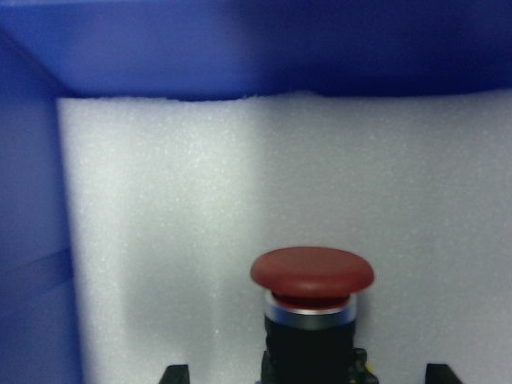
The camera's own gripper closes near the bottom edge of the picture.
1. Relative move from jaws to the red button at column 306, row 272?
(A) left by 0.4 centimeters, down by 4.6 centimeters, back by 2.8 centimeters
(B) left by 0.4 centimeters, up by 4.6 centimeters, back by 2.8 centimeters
(B) left by 0.4 centimeters, up by 4.6 centimeters, back by 2.8 centimeters
